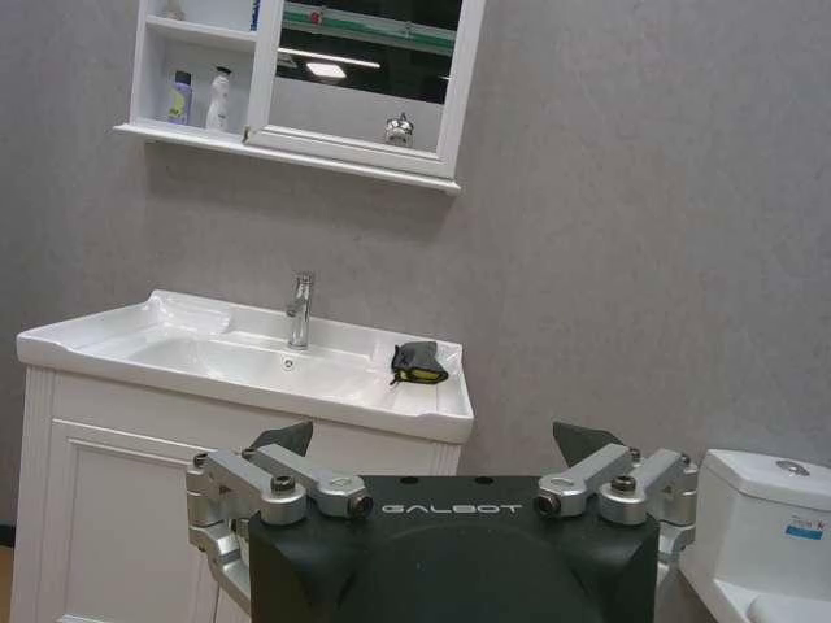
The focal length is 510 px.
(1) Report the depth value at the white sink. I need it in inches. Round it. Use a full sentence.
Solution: The z-distance from the camera to the white sink is 44 inches.
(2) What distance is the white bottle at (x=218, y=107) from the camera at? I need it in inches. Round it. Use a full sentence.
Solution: The distance from the camera to the white bottle at (x=218, y=107) comes out to 46 inches.
